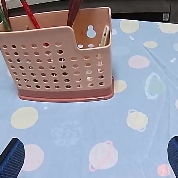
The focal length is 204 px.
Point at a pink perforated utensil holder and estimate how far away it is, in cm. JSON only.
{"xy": [58, 63], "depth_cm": 30.6}
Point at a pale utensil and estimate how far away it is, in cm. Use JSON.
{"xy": [105, 37], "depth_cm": 32.7}
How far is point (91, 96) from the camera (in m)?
0.354
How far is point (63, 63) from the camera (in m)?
0.307
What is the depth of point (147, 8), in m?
0.745
